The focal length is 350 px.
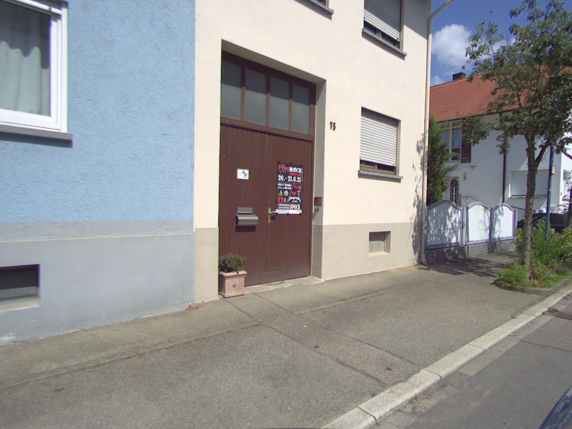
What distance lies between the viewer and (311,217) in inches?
259

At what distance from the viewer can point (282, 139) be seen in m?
6.04

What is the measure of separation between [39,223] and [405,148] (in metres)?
7.04

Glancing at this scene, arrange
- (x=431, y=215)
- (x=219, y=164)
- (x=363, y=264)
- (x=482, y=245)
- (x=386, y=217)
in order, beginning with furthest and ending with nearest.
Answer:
(x=482, y=245), (x=431, y=215), (x=386, y=217), (x=363, y=264), (x=219, y=164)

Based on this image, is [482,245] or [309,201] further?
[482,245]

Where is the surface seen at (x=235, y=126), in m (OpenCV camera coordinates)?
(-0.78, -1.30, 5.44)

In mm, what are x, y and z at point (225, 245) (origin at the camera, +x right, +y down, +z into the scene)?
(-911, 452, 5398)

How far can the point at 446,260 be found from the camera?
925 centimetres

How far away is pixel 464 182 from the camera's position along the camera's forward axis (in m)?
19.3

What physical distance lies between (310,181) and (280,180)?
28.4 inches

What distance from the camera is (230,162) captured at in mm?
5409

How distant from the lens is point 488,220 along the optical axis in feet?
37.1

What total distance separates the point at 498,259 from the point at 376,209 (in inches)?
201

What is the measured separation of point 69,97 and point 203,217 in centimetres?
199

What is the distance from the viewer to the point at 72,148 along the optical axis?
382 centimetres

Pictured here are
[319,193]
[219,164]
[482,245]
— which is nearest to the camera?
[219,164]

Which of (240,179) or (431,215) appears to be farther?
(431,215)

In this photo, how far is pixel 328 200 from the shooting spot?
650cm

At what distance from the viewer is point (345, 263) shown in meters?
6.83

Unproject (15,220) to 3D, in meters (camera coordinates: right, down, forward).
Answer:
(-2.62, 0.06, 3.52)

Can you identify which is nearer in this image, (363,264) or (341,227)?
(341,227)

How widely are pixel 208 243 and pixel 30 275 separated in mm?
1962

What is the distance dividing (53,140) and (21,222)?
84 cm
